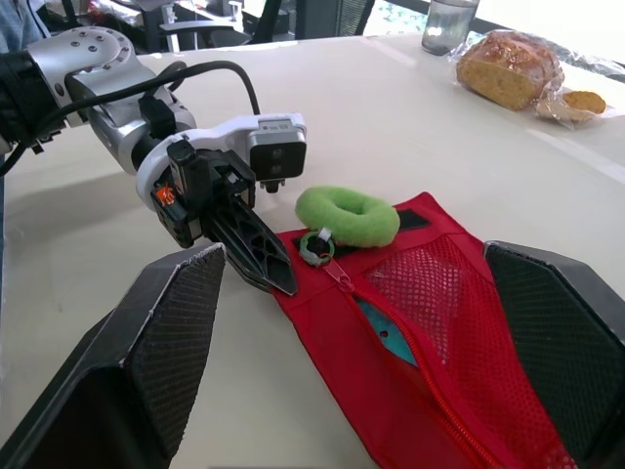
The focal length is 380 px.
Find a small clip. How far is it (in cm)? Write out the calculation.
Location: (318, 246)
Edges: (298, 253), (333, 244)
Size in pixels = √((333 - 298)² + (253 - 244)²) = 36 px
Real size ≈ 2.4 cm
Distance from the camera = focal length × real size / size in pixels = 380 × 2.4 / 36 = 25.3 cm
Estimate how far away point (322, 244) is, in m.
0.256
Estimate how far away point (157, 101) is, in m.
0.255
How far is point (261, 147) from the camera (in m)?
0.248
